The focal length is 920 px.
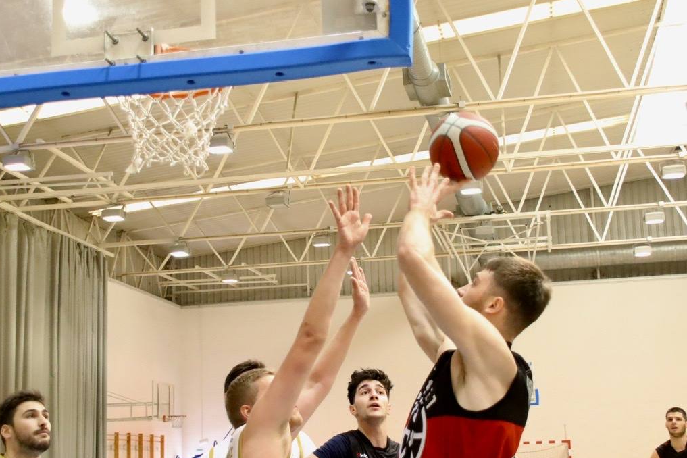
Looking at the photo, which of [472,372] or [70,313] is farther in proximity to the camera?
[70,313]

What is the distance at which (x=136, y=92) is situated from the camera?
384cm

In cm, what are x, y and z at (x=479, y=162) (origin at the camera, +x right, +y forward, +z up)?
(58, 394, 28)

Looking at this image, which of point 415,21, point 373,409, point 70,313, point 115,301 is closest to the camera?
point 373,409

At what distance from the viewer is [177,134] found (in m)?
11.6

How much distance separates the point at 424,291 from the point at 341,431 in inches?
799

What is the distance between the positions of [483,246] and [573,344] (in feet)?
10.5

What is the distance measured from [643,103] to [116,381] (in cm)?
1230

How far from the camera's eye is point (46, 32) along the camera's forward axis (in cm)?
409

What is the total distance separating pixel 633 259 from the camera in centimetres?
2212

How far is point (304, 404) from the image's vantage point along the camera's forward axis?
4.03 m

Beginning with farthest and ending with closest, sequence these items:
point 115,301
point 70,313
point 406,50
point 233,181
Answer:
point 115,301
point 70,313
point 233,181
point 406,50

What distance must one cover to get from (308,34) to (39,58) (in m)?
1.22

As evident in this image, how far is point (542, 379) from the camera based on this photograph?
22.2 m

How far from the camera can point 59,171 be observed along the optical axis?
16650mm

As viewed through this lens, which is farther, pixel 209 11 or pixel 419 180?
pixel 209 11

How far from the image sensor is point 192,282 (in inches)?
887

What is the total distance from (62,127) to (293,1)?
1108cm

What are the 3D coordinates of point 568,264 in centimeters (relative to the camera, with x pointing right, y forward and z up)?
(544, 2226, -86)

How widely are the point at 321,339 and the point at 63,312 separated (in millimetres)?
14594

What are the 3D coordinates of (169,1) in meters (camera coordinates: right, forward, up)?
(-0.79, 4.17, 1.04)

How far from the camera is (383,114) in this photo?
40.3 ft

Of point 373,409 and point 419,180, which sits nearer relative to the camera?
point 419,180
